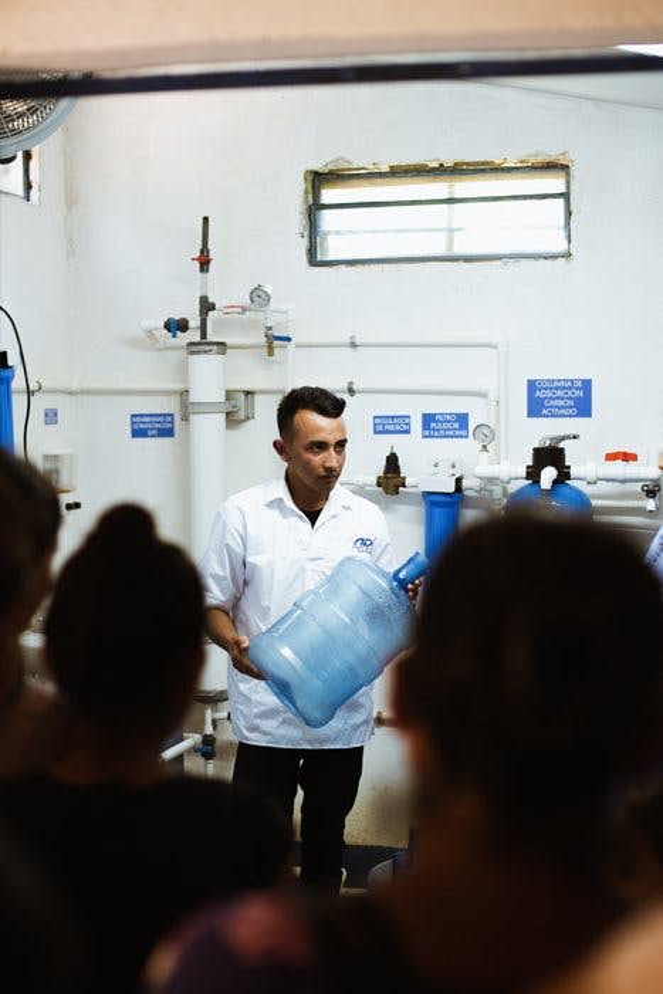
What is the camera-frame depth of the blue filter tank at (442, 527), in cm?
360.4
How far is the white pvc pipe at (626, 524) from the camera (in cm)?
357.0
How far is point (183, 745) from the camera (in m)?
3.650
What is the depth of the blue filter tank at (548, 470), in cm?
335.9
